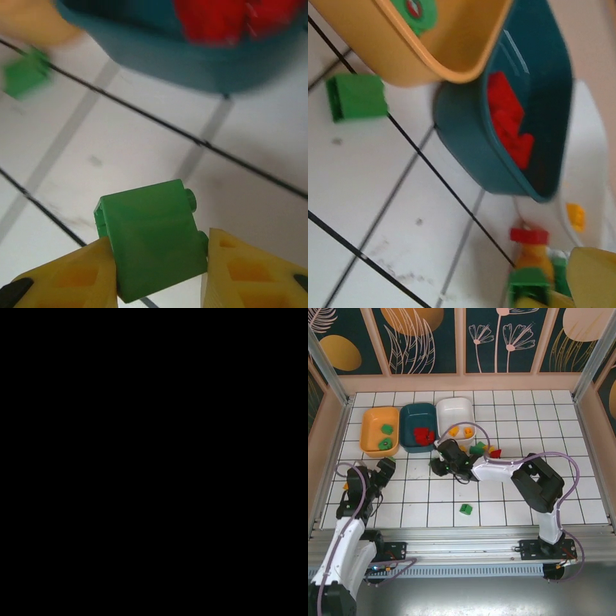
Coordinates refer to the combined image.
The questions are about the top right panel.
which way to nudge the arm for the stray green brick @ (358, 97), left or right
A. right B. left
B
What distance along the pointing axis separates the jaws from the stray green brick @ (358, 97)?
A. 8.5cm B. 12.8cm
B
